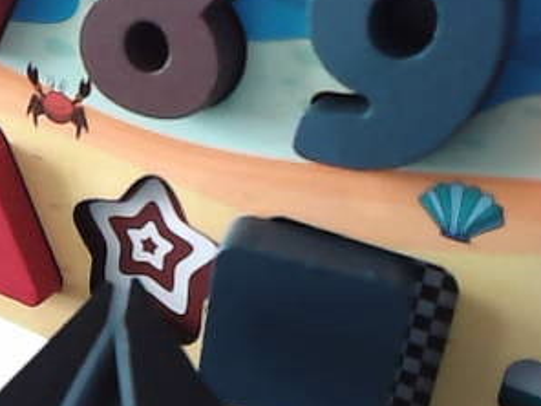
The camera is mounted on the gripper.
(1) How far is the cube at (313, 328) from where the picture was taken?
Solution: 142 millimeters.
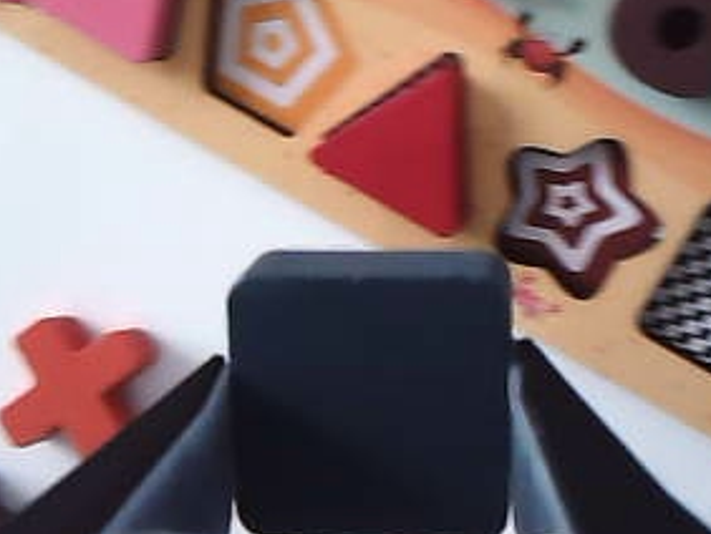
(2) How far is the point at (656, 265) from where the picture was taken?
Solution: 239 millimeters.
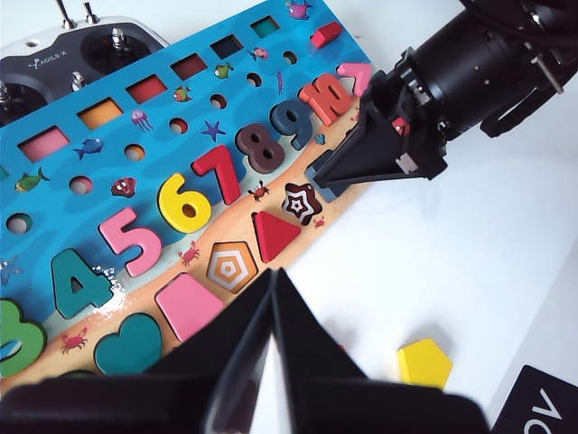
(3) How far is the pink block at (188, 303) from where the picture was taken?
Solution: 272 millimeters.
